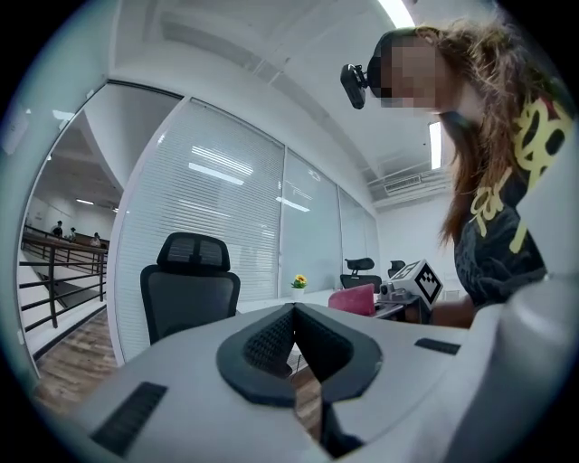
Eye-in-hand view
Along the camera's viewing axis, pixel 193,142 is 78cm out.
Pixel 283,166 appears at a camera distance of 136cm.
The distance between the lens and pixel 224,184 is 93cm.
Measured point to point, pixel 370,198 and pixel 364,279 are 292cm apart.
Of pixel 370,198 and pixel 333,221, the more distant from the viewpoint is pixel 370,198.
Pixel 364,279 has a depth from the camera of 133cm.
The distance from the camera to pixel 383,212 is 350cm.
